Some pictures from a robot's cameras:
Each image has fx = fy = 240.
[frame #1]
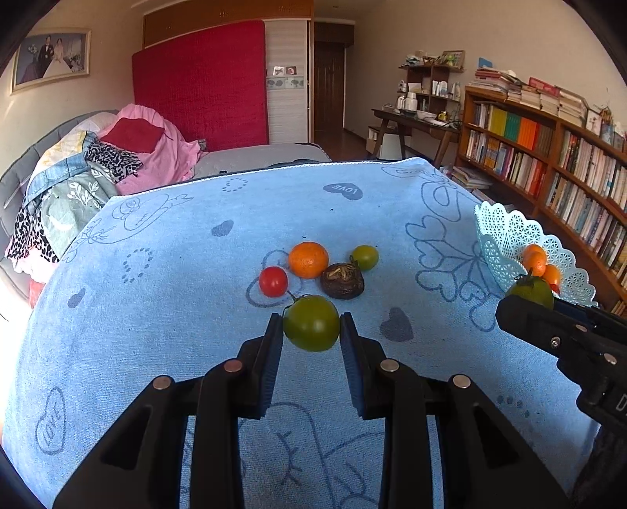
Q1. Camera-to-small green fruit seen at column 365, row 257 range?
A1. Close to 24.3 centimetres.

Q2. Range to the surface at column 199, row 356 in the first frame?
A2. Its depth is about 17.3 centimetres.

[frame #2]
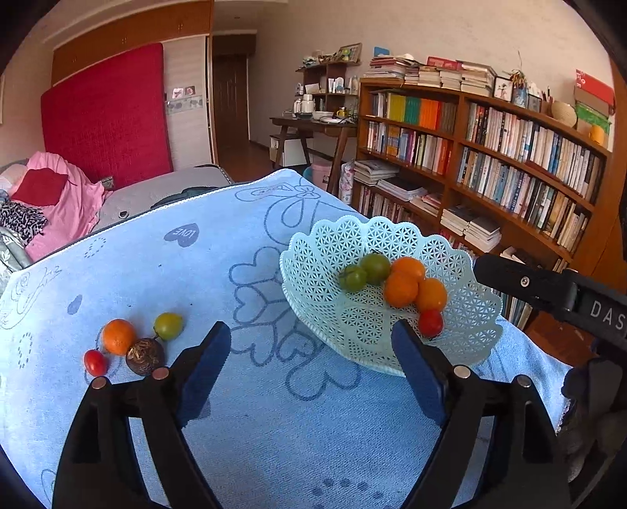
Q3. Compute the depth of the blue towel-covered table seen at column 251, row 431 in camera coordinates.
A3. Depth: 14.5 centimetres.

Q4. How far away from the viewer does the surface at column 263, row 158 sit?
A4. 352.5 centimetres from the camera.

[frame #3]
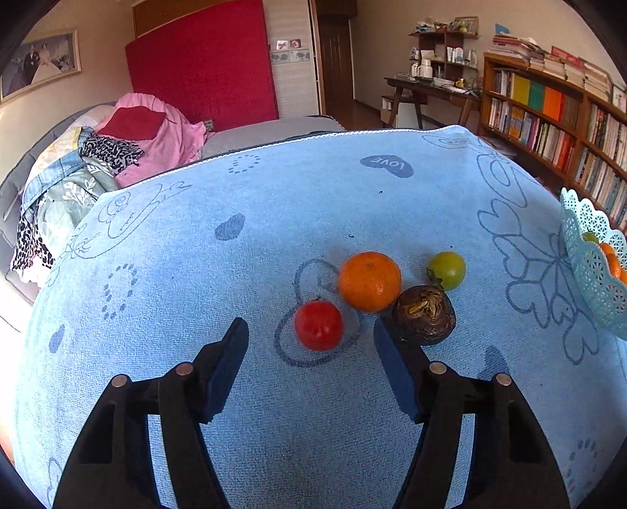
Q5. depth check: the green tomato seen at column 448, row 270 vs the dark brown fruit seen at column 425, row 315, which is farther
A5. Looks like the green tomato.

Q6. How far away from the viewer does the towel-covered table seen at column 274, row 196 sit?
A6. The depth is 25.5 centimetres.

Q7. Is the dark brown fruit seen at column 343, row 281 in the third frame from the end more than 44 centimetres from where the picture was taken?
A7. Nope

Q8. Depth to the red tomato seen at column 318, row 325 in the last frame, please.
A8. That's 12.5 centimetres.

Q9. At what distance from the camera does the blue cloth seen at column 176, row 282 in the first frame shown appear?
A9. Estimated at 23.3 centimetres.

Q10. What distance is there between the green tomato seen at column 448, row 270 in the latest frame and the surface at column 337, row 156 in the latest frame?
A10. Best guess: 24.4 centimetres.

